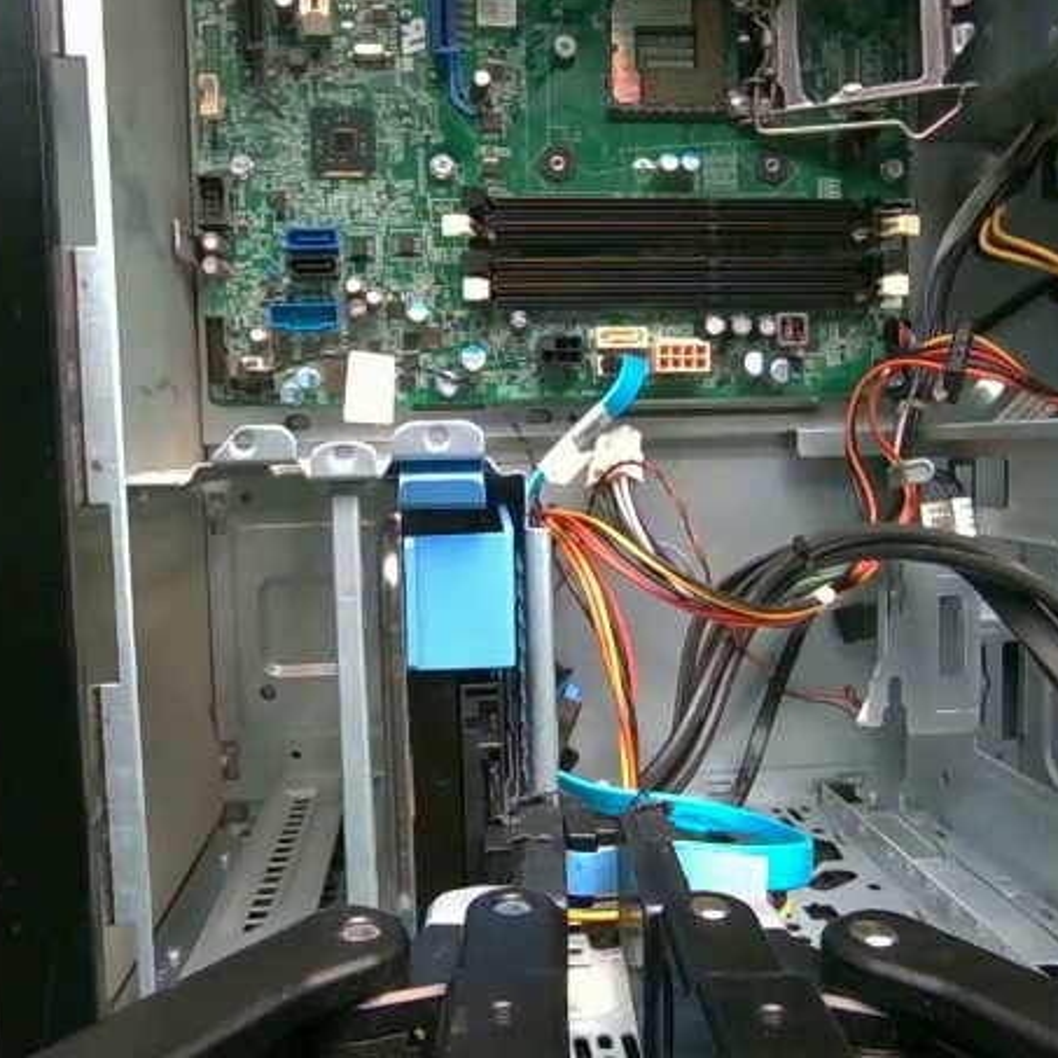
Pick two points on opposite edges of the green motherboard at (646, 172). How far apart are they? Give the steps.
Real size ≈ 24.2 cm
Edges: (197, 172), (905, 172)
Apparent size = 905 - 197 = 708 px
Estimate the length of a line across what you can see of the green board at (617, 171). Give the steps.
Real size ≈ 23.7 cm
Edges: (199, 171), (893, 171)
Apparent size = 893 - 199 = 694 px
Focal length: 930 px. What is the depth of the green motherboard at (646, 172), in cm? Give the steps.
Depth = focal length * real size / apparent size = 930 * 24.2 / 708 = 31.8 cm
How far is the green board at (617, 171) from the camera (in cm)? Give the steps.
Depth = focal length * real size / apparent size = 930 * 23.7 / 694 = 31.8 cm
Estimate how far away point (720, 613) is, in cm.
27.5
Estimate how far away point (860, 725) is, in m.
0.35
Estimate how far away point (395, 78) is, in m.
0.31
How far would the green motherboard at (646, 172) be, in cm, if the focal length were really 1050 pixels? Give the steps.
Depth = focal length * real size / apparent size = 1050 * 24.2 / 708 = 35.9 cm
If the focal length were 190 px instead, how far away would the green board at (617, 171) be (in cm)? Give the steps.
Depth = focal length * real size / apparent size = 190 * 23.7 / 694 = 6.5 cm
